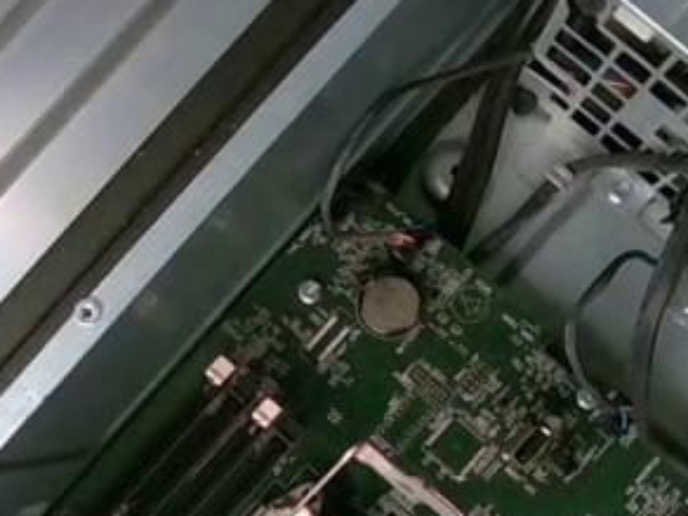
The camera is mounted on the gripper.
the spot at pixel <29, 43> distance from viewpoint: 34.9 cm
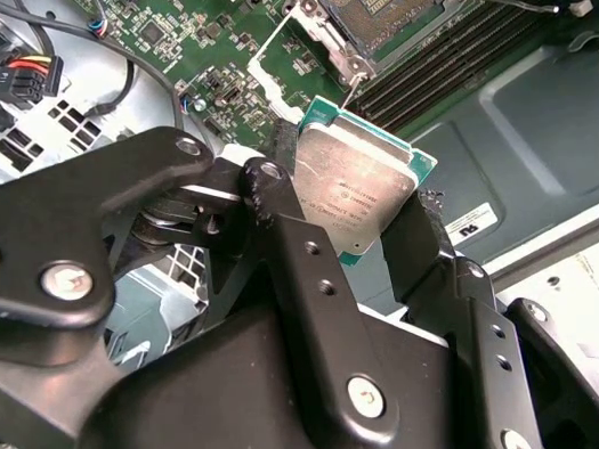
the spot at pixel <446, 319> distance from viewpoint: 10.5 cm
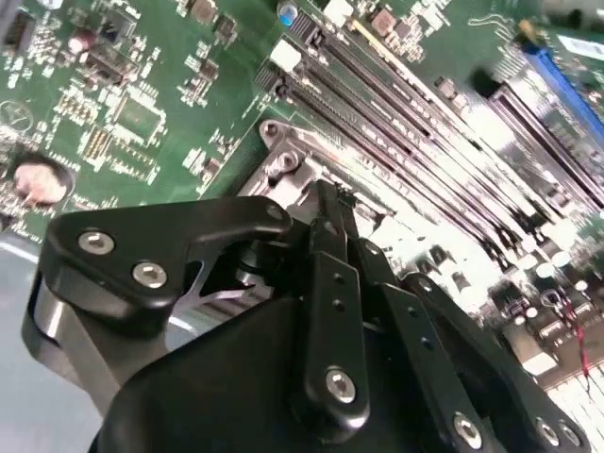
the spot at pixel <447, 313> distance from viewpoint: 10.7 cm
